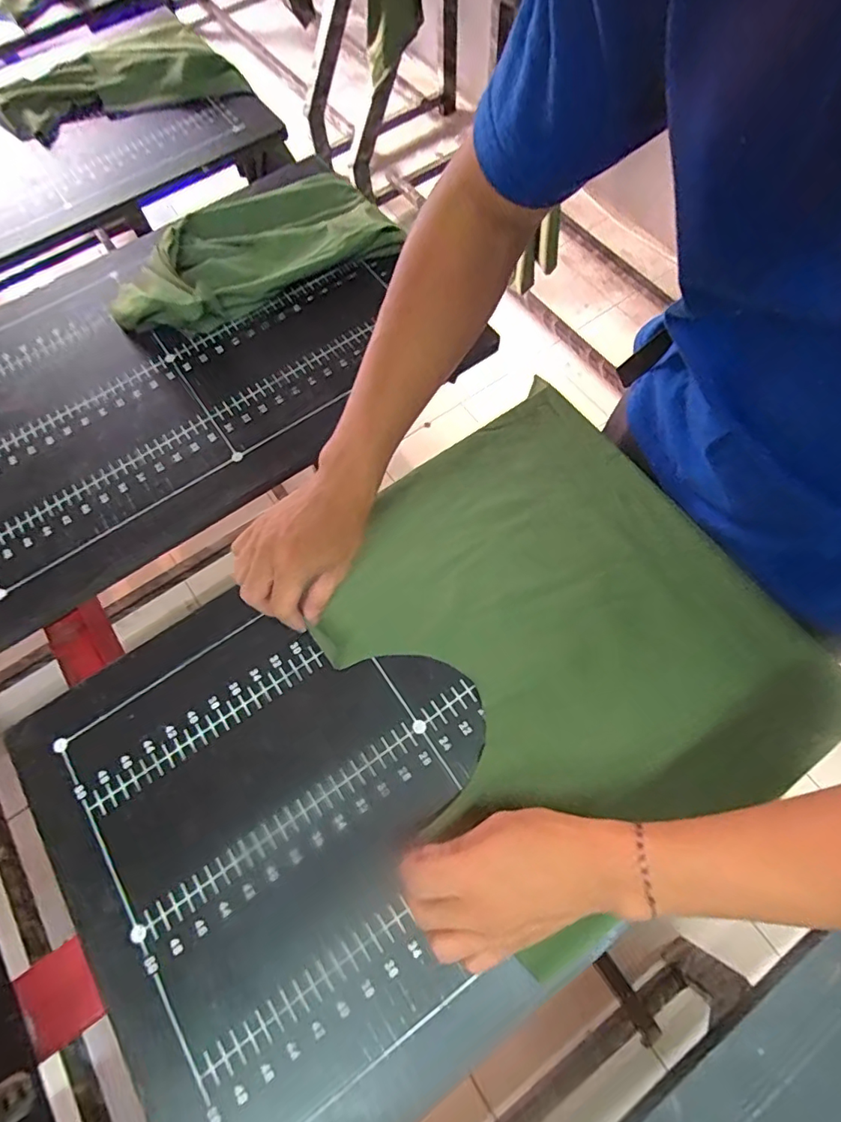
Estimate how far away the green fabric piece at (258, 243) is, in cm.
64.2
